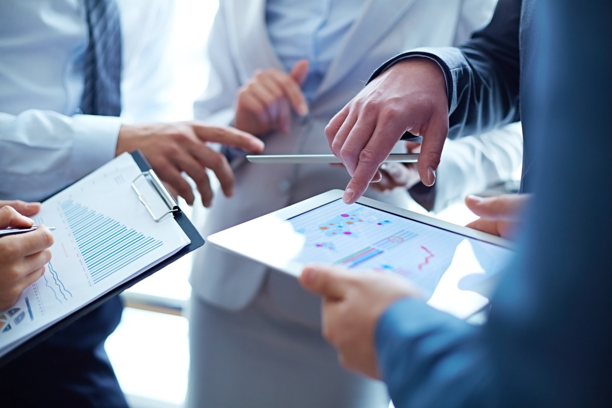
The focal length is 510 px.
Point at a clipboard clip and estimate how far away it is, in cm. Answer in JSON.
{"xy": [159, 192], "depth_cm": 49.6}
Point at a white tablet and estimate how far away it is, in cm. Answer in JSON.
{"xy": [377, 246], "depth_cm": 41.4}
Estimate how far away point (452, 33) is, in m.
0.67
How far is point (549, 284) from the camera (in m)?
0.26
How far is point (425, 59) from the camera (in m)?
0.47
